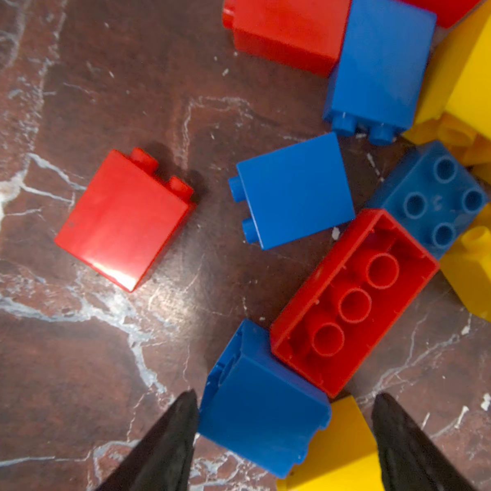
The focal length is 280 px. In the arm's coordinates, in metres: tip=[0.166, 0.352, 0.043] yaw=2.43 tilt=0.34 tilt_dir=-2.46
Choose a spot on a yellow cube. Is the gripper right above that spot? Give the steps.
Yellow cube: pixel (341, 450)
Going straight down, the gripper lands at: (279, 404)
Gap right in the image ≈ 0.026 m
Gap up in the image ≈ -0.028 m
Image right, in the arm's axes = (cos(yaw), sin(yaw)) = (cos(2.43), sin(2.43)) = (-0.757, 0.653)
Image up, in the arm's axes = (-sin(yaw), cos(yaw)) = (-0.653, -0.757)
Move = gap right × image right + gap up × image up = 0.026 × (-0.757, 0.653) + (-0.028) × (-0.653, -0.757) = (-0.001, 0.038) m
Goal = tip + move = (0.166, 0.352) + (-0.001, 0.038) = (0.165, 0.390) m
Distance to move = √((-0.001)² + 0.038²) = 0.038 m
Lined up (within 0.02 m)? 0.038 ≥ 0.02, so no
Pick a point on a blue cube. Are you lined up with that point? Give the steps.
Blue cube: pixel (264, 420)
Going straight down, the gripper lands at: (279, 404)
Gap right in the image ≈ -0.005 m
Gap up in the image ≈ -0.005 m
Image right, in the arm's axes = (cos(yaw), sin(yaw)) = (cos(2.43), sin(2.43)) = (-0.757, 0.653)
Image up, in the arm's axes = (-sin(yaw), cos(yaw)) = (-0.653, -0.757)
Move = gap right × image right + gap up × image up = -0.005 × (-0.757, 0.653) + (-0.005) × (-0.653, -0.757) = (0.007, 0.001) m
Goal = tip + move = (0.166, 0.352) + (0.007, 0.001) = (0.173, 0.353) m
Distance to move = √(0.007² + 0.001²) = 0.007 m
Lined up (within 0.02 m)? 0.007 < 0.02, so yes
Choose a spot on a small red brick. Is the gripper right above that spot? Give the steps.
Small red brick: pixel (125, 218)
Going straight down, the gripper lands at: (279, 404)
Gap right in the image ≈ -0.055 m
Gap up in the image ≈ 0.059 m
Image right, in the arm's axes = (cos(yaw), sin(yaw)) = (cos(2.43), sin(2.43)) = (-0.757, 0.653)
Image up, in the arm's axes = (-sin(yaw), cos(yaw)) = (-0.653, -0.757)
Move = gap right × image right + gap up × image up = -0.055 × (-0.757, 0.653) + 0.059 × (-0.653, -0.757) = (0.003, -0.081) m
Goal = tip + move = (0.166, 0.352) + (0.003, -0.081) = (0.169, 0.271) m
Distance to move = √(0.003² + (-0.081)²) = 0.081 m
Lined up (within 0.02 m)? 0.081 ≥ 0.02, so no
